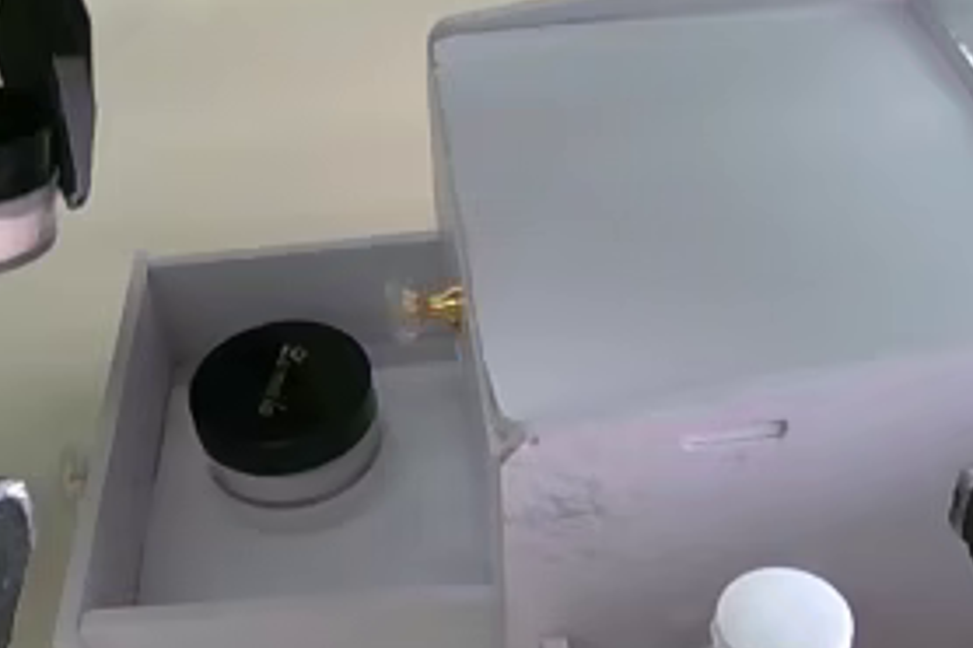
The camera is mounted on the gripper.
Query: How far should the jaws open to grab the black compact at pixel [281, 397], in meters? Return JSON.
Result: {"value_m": 0.050}
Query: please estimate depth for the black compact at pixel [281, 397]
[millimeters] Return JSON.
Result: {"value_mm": 382}
